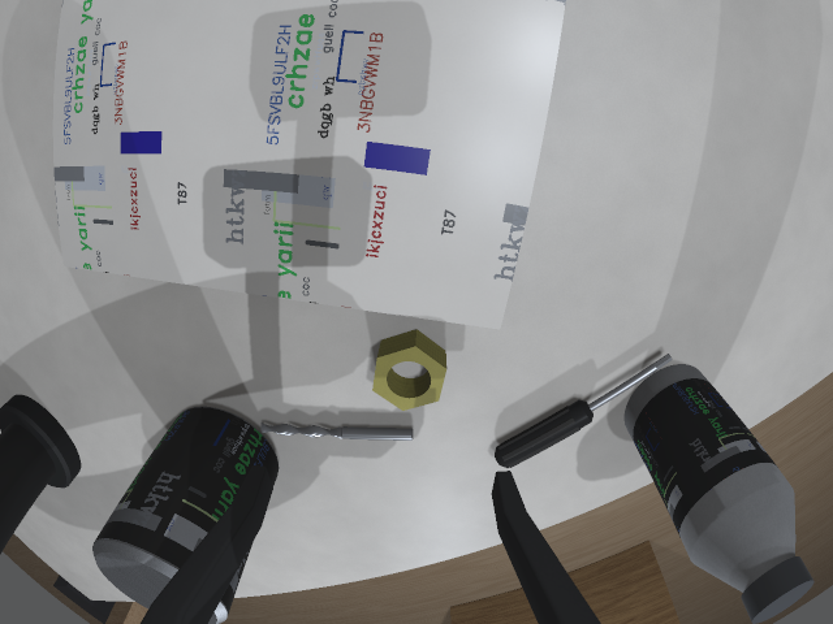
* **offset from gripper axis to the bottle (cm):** 14 to the right, 2 down
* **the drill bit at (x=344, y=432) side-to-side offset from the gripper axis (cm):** 3 to the left
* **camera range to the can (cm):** 16
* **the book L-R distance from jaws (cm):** 3 to the left
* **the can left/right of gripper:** left
